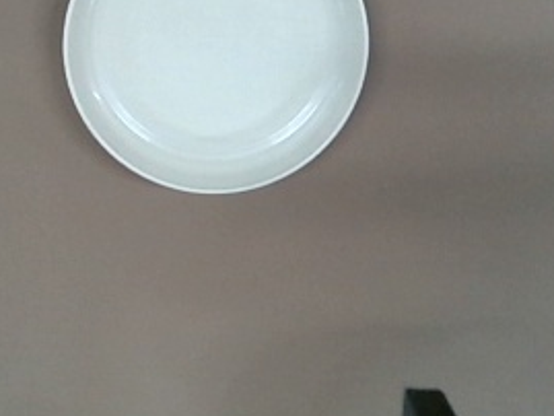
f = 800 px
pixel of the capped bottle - not found
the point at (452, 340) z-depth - 65.1 cm
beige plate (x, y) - (217, 40)
